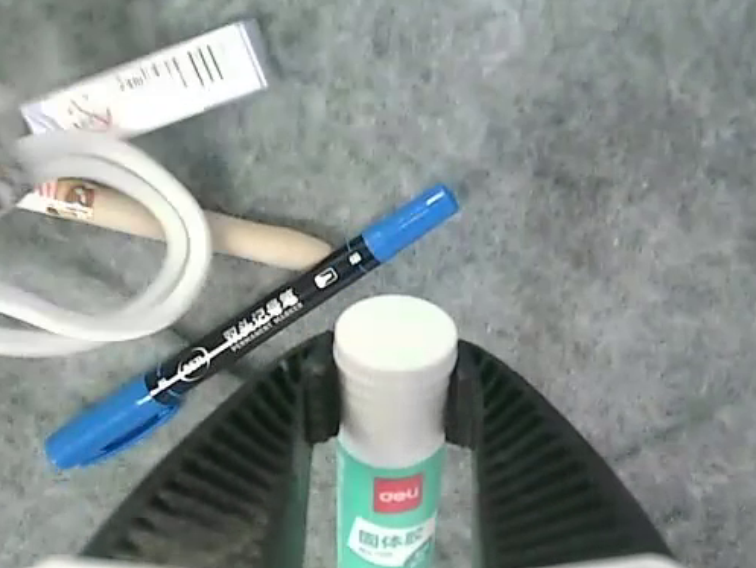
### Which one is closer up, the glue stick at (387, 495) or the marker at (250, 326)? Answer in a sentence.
For the glue stick at (387, 495) versus the marker at (250, 326), closer to the camera is the glue stick.

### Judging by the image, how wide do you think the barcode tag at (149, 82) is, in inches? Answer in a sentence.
The span of the barcode tag at (149, 82) from edge to edge is 0.7 inches.

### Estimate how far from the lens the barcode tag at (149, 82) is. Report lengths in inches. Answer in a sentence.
Looking through the camera, the barcode tag at (149, 82) is about 6.9 inches away.

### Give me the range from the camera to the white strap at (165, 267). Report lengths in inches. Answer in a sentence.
From the lens, the white strap at (165, 267) is about 7.5 inches away.

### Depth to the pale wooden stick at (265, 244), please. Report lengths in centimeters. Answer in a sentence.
Relative to the camera, the pale wooden stick at (265, 244) sits at a depth of 19.4 centimeters.

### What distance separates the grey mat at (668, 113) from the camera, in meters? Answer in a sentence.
Seen from the camera, the grey mat at (668, 113) lies at a depth of 0.188 meters.

